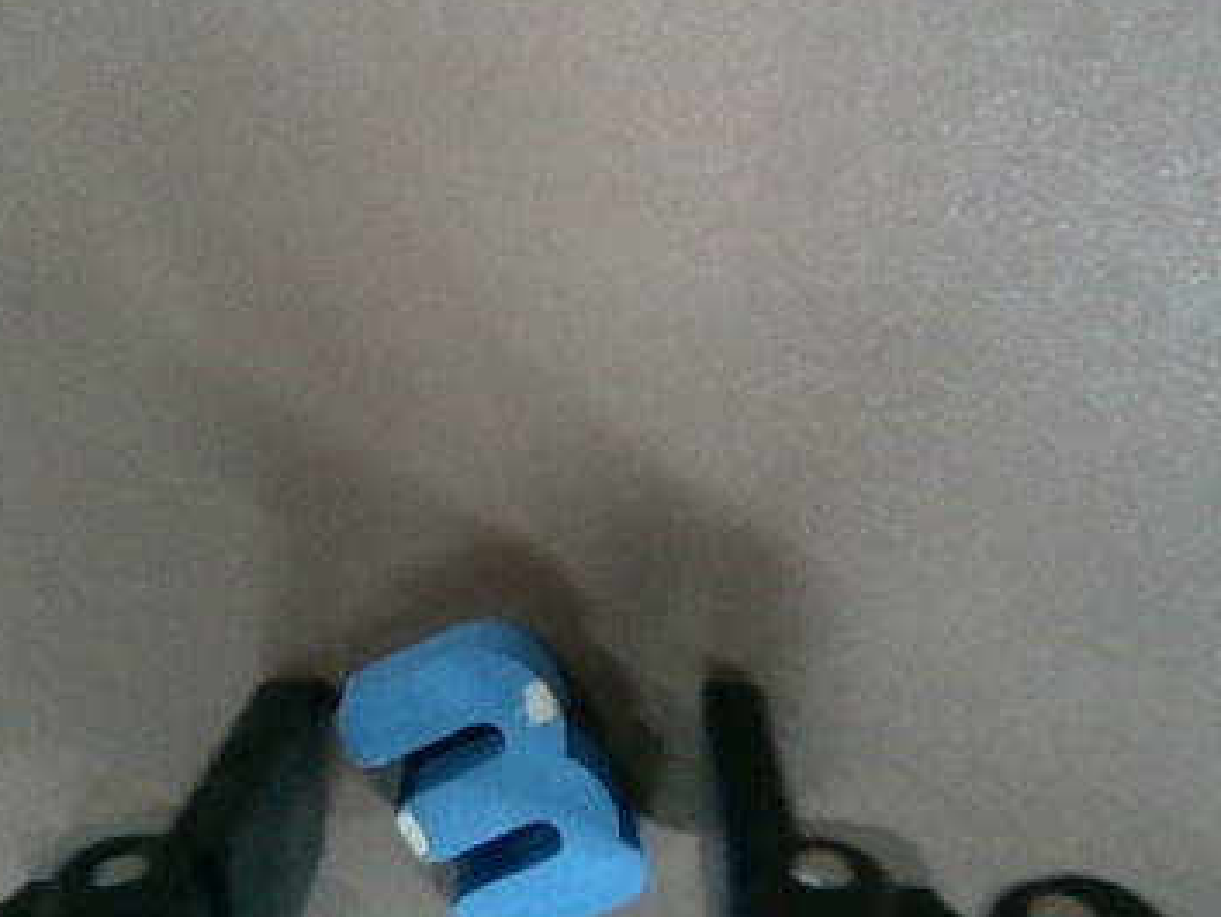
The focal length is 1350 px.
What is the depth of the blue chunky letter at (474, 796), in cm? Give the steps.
Actual size ≈ 2.4 cm
Opposite edges: (401, 839), (593, 729)
Size in the image = √((593 − 401)² + (839 − 729)²) = 221 px
Distance from the camera = focal length × actual size / size in the image = 1350 × 2.4 / 221 = 14.7 cm
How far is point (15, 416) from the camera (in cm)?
14.5
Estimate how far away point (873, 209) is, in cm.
14.0
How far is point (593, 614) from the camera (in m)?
0.150
